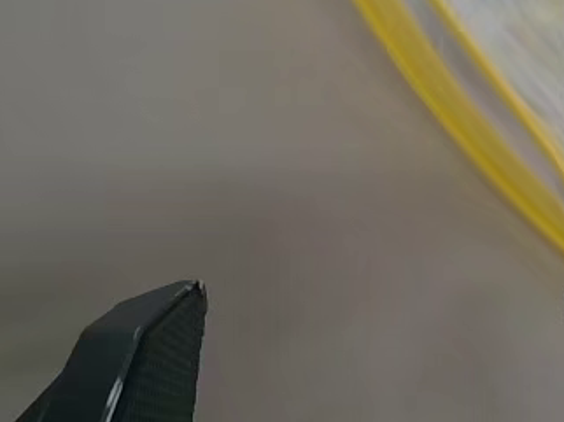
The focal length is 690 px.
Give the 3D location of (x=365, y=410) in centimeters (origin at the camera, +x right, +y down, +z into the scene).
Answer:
(1.4, 3.3, 11.2)

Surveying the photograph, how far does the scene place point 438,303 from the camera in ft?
0.423

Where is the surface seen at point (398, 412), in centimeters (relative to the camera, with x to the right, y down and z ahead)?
(2.0, 3.4, 11.4)

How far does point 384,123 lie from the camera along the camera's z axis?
146 millimetres

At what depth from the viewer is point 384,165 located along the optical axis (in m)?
0.142

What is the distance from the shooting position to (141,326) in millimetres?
78

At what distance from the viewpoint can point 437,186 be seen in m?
0.143

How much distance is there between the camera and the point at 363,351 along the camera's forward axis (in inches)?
4.65

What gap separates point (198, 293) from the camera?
0.098 meters

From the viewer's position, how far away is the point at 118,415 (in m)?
0.066

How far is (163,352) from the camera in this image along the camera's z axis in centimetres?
8.0
